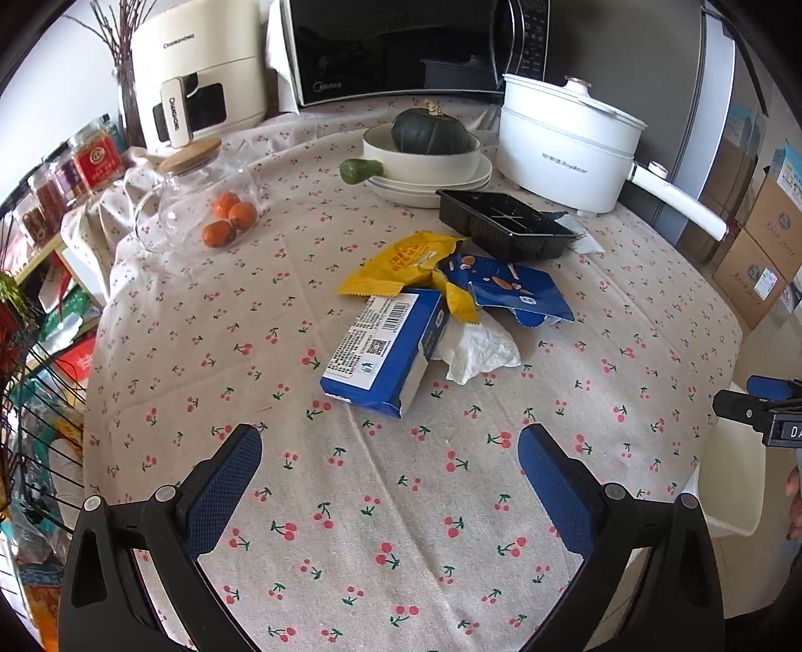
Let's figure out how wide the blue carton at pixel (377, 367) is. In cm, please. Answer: 6.1cm
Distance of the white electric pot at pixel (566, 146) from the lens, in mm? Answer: 293mm
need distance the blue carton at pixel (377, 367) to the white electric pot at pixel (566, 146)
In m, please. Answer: 0.371m
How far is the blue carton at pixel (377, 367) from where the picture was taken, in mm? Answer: 189mm
